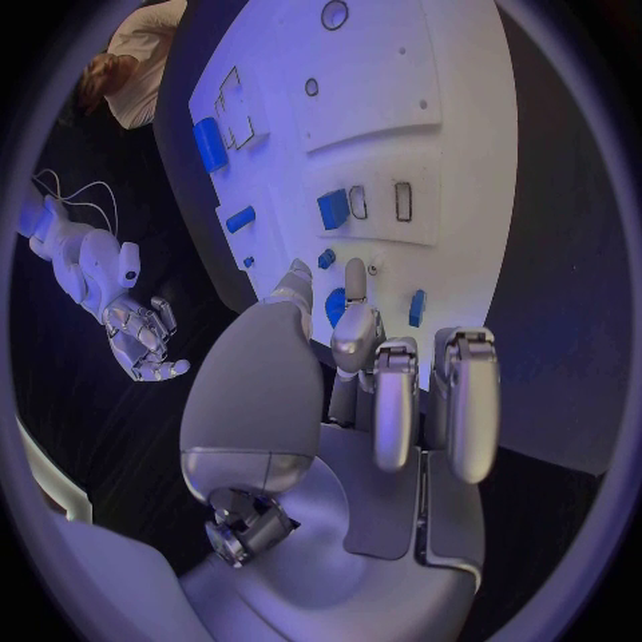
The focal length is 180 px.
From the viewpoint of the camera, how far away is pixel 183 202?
12.18 inches

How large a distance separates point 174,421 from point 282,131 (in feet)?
3.99

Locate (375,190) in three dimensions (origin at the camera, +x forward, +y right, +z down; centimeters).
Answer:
(11.8, 3.7, -7.7)

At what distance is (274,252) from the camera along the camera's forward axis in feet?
0.72

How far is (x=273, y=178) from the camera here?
0.17m

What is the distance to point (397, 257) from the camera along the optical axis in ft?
0.47

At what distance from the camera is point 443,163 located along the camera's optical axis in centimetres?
8.5

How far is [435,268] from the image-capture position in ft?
0.42

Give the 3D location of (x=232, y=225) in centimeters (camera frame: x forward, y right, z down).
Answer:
(18.1, -10.5, -8.8)

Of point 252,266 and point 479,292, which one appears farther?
point 252,266

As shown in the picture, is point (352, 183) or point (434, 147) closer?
point (434, 147)

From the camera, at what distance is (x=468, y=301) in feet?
0.40

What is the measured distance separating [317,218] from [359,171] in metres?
0.06

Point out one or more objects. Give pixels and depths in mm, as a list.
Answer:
- knob (335, 305): 206 mm

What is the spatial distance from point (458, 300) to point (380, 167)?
0.345ft

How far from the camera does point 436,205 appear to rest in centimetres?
10.0

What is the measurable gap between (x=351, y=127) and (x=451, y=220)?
0.09m

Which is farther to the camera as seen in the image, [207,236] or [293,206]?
[207,236]
